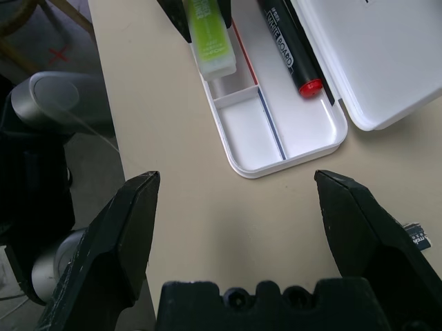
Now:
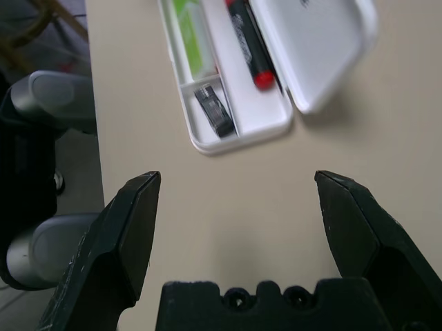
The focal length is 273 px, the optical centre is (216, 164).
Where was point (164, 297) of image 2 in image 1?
on the gripper
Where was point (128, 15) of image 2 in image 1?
[141, 12]
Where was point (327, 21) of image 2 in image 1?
[408, 28]
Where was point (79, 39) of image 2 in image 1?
[70, 21]
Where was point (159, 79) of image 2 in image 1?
[185, 90]
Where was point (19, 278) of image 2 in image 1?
[44, 298]
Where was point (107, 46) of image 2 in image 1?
[121, 51]
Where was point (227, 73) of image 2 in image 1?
[266, 83]
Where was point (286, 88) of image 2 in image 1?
[339, 99]
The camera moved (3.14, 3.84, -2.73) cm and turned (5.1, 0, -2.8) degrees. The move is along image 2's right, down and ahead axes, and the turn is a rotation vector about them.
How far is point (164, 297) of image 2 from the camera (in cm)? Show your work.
In image 1: it moves with the camera, so can't triangulate
Estimated depth ~ 6.1 cm
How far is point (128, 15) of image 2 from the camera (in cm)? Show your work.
In image 1: (141, 12)
Lens distortion: small
Corrected for the turn = (141, 12) rotated by (-5.1, 0, 2.8) degrees = (151, 39)
Parallax in y = 39 - 15 = 24 px
Pixels from centre = 39 - 164 = -125 px
Depth = (focal length * move down - pixels from centre * move ahead) / parallax = (273 * 3.84 - (-125) * (-2.73)) / 24 = (1048.32 - 341.25) / 24 = 707.07 / 24 = 29.5 cm
